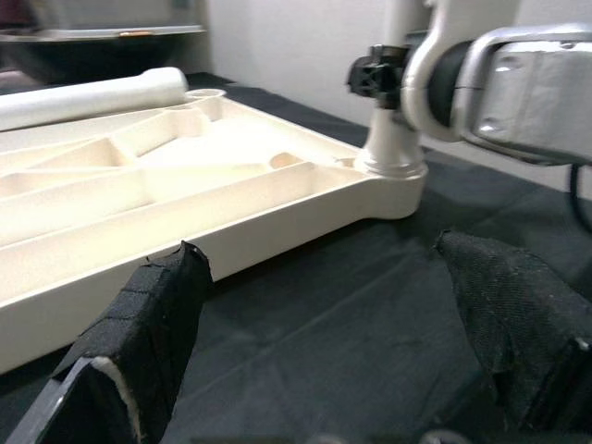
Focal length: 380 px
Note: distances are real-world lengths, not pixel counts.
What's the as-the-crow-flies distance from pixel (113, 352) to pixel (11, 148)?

15.9 inches.

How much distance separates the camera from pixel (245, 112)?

18.6 inches.

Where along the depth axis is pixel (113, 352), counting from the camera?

2.4 inches.

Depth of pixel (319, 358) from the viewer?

7.3 inches.

